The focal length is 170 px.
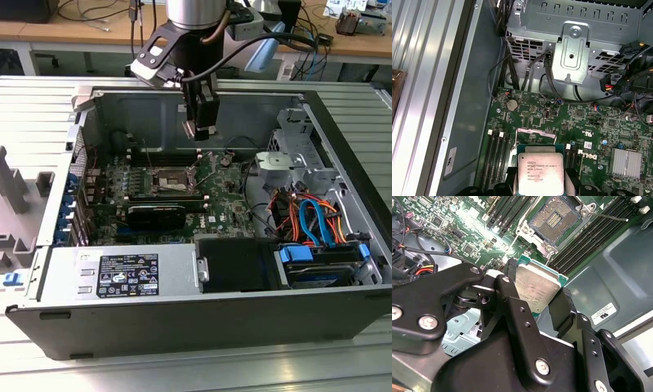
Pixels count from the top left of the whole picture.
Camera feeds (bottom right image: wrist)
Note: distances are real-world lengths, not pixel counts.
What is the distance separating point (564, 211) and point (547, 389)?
23.6cm

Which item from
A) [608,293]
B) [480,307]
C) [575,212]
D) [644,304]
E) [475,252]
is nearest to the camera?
[480,307]

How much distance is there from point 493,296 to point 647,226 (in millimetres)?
238

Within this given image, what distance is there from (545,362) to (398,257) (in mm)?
250

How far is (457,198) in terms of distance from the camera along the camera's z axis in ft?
0.78

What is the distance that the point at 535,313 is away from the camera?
0.578ft

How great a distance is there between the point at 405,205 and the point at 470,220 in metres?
0.09

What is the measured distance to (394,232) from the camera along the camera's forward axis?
25.3 centimetres

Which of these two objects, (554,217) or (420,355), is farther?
(554,217)

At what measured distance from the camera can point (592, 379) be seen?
0.07 m

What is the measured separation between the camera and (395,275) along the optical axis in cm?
22.3

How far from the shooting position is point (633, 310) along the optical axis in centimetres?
17.6

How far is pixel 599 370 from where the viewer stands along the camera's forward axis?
0.08 meters

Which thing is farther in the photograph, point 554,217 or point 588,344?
point 554,217

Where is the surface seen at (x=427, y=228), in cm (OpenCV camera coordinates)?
(-14.3, -9.9, 25.9)

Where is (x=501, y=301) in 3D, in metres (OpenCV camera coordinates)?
(-0.012, 0.004, 0.099)

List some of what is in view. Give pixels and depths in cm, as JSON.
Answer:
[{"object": "cpu", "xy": [533, 285], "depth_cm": 15.6}]

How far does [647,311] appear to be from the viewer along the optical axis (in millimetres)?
160
